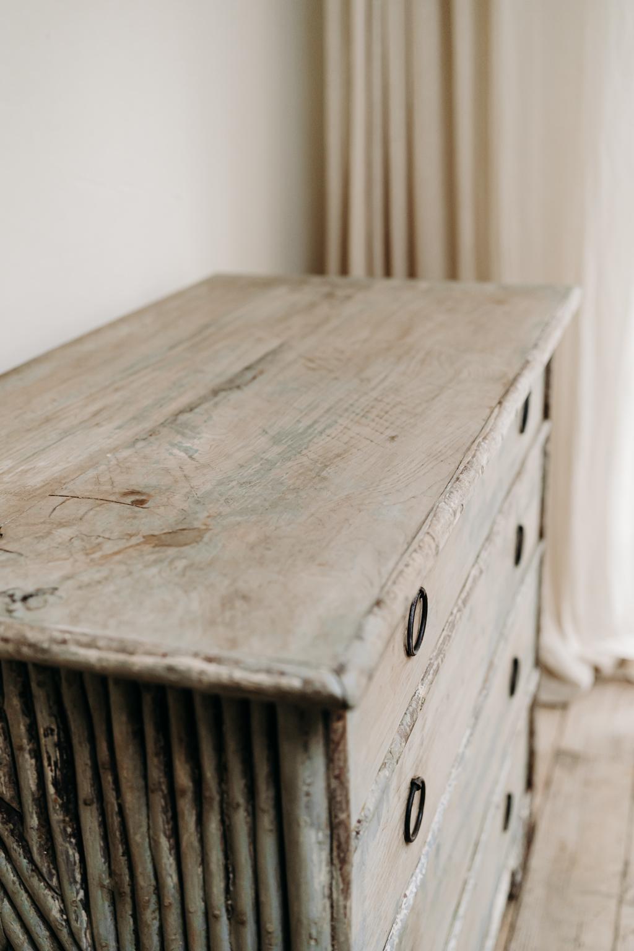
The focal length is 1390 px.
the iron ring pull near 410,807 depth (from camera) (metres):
1.38
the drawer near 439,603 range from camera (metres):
1.45
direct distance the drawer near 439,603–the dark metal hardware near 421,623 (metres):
0.12
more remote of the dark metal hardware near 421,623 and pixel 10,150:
pixel 10,150
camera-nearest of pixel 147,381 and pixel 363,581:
pixel 363,581
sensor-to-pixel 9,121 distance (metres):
1.70
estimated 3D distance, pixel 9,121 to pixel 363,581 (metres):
0.86
